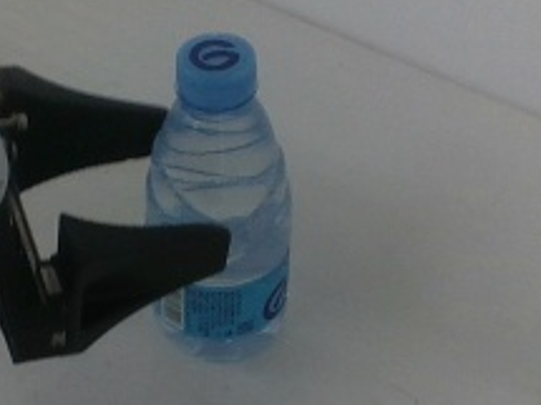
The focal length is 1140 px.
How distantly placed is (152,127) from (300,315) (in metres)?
0.148

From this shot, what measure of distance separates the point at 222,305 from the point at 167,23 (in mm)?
285

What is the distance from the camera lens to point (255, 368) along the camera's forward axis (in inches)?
21.77

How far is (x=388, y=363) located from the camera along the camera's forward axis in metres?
0.562

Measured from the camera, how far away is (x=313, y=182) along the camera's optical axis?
64.4 centimetres

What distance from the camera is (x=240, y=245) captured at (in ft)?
1.569

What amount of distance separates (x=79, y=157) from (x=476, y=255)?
241 millimetres

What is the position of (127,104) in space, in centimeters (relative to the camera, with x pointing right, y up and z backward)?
(-6.0, 4.1, -47.4)

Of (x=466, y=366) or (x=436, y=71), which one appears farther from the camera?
(x=436, y=71)

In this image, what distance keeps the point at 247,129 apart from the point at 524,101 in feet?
0.912

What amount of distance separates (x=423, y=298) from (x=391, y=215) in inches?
2.33

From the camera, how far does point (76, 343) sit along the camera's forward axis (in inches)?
15.82

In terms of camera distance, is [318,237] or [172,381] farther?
[318,237]

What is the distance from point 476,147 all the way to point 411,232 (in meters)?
0.080

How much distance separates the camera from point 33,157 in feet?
1.526

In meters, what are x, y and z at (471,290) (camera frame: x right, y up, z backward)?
(0.103, -0.046, -0.598)

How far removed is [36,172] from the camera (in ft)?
1.543

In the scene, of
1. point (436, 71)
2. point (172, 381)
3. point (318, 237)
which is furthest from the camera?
point (436, 71)

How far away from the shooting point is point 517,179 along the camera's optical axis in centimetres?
65.6

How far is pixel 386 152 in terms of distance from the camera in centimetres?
66.5

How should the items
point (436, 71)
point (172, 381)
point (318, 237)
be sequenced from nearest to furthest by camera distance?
1. point (172, 381)
2. point (318, 237)
3. point (436, 71)

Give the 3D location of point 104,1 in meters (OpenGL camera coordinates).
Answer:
(-0.109, 0.132, -0.745)
